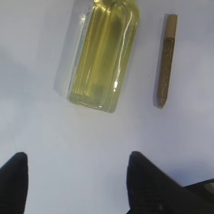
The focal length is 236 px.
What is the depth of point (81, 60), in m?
0.283
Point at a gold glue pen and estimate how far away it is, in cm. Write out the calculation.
Location: (165, 58)
Opposite edges: (160, 107), (172, 14)
Span in pixels = sqrt((172 - 160)**2 + (107 - 14)**2) = 94 px
Real span ~ 12.8 cm
Depth = focal length * real span / span in pixels = 236 * 12.8 / 94 = 32.1 cm
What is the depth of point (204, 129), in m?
0.353
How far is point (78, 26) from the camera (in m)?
0.327
